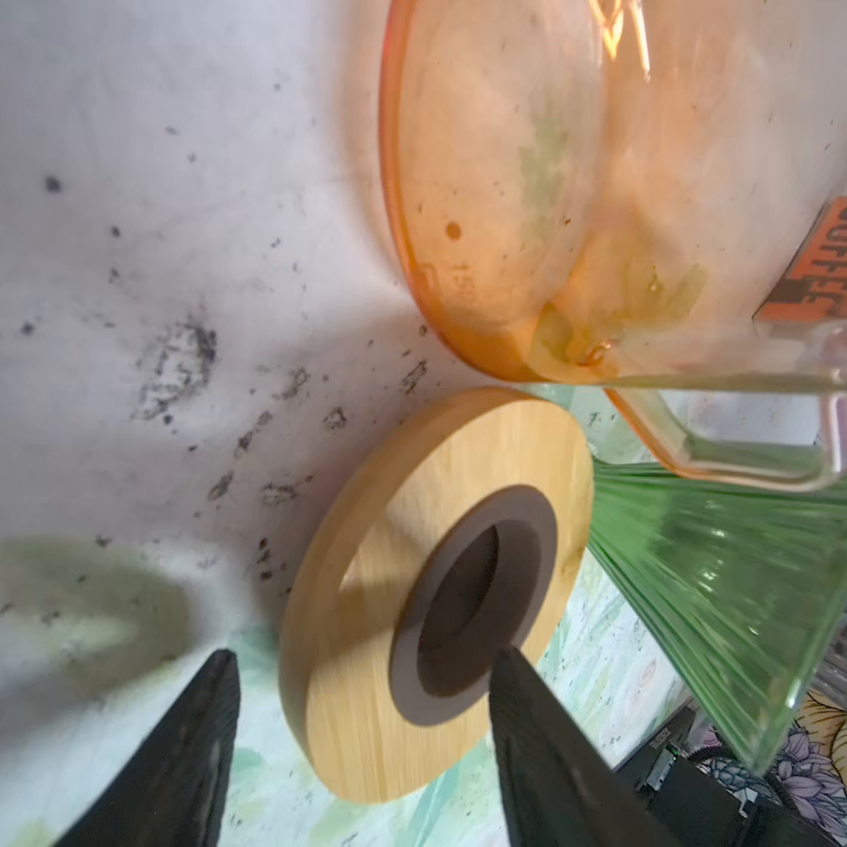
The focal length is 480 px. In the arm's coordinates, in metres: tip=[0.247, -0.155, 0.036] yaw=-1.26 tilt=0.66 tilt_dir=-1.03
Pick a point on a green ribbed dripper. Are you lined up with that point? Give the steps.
Green ribbed dripper: at (730, 562)
Going straight down, the gripper lands at: (360, 679)
Offset right in the image: about 0.094 m
Offset up in the image: about 0.004 m
Image right, in the arm's axes = (cos(yaw), sin(yaw)) = (cos(-1.26), sin(-1.26)) = (0.306, -0.952)
Image up, in the arm's axes = (-sin(yaw), cos(yaw)) = (0.952, 0.306)
Move = offset right * image right + offset up * image up = 0.094 * (0.306, -0.952) + 0.004 * (0.952, 0.306) = (0.033, -0.088) m
Goal = tip + move = (0.247, -0.155) + (0.033, -0.088) = (0.280, -0.243) m
Distance to move = sqrt(0.033^2 + (-0.088)^2) = 0.094 m
Lined up (within 0.02 m)? 0.094 >= 0.02, so no
